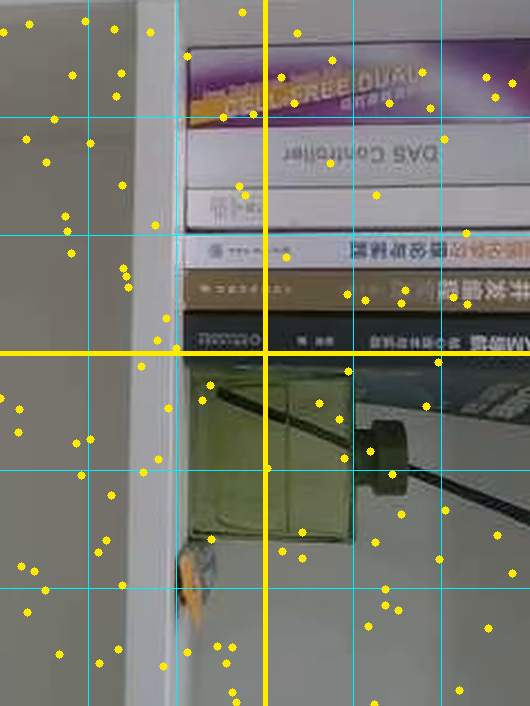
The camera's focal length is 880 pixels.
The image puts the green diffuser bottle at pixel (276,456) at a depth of 483 millimeters.
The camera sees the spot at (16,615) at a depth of 608 millimeters.
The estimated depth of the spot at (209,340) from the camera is 425 millimeters.
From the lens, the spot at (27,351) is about 611 millimeters away.
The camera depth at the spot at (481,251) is 428 millimeters.
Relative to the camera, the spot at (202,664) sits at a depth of 609 millimeters.
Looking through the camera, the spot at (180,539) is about 422 millimeters away.
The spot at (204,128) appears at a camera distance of 435 millimeters.
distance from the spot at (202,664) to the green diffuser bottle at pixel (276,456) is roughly 204 millimeters
